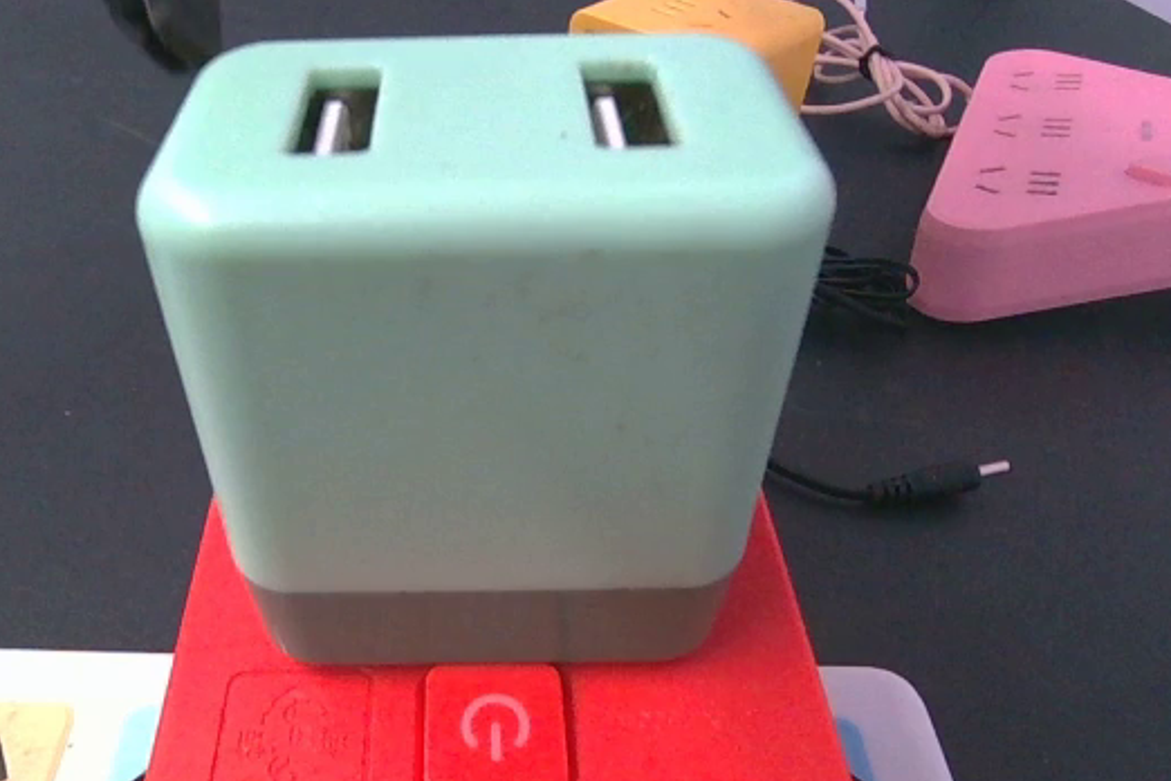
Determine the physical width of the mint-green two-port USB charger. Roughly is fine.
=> 4 centimetres.
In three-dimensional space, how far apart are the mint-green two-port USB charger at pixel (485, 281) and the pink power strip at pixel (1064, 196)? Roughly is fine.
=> 27 centimetres.
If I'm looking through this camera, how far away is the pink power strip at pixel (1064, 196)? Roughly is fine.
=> 25 centimetres.
